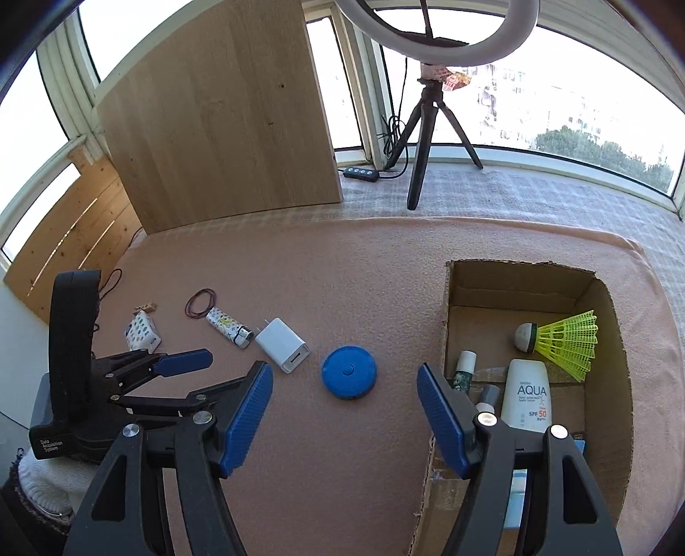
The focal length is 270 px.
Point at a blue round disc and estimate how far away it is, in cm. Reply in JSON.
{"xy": [348, 371], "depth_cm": 23.0}
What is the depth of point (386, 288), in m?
0.290
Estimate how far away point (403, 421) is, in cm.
20.5
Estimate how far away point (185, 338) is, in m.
0.313
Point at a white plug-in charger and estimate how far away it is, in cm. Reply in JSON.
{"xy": [281, 344], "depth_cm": 25.0}
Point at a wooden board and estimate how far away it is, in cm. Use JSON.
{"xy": [215, 126], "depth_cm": 33.7}
